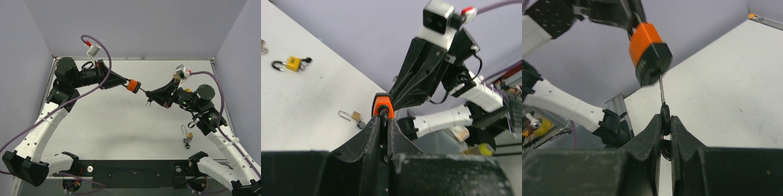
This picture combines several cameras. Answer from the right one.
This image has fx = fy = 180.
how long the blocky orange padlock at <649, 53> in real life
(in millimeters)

~67 millimeters.

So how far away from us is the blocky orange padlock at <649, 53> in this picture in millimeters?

~152 millimeters.

